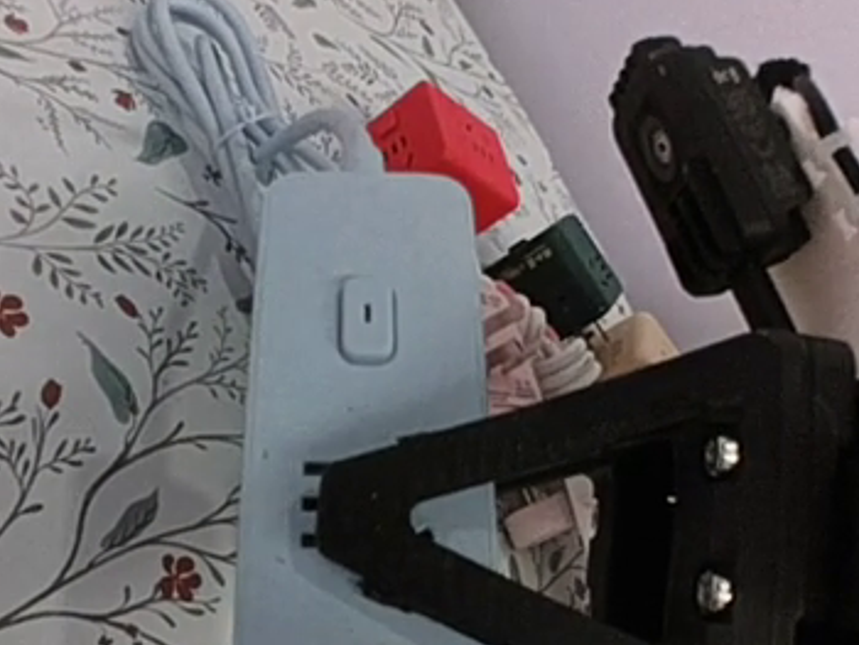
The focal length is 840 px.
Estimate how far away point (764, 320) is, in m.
0.16
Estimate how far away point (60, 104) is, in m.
0.29
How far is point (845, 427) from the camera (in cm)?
11.9
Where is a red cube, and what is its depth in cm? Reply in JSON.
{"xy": [430, 136], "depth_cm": 38.5}
